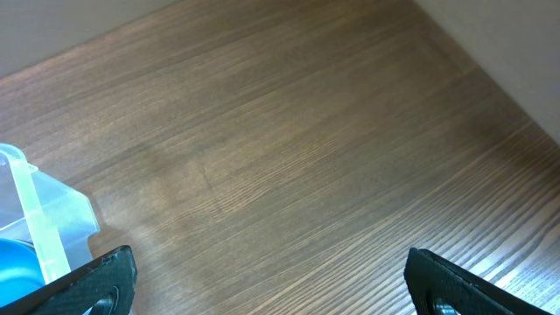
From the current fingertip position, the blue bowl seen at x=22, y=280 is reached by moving 29.5 cm to the left, 19.4 cm down and 16.2 cm forward.
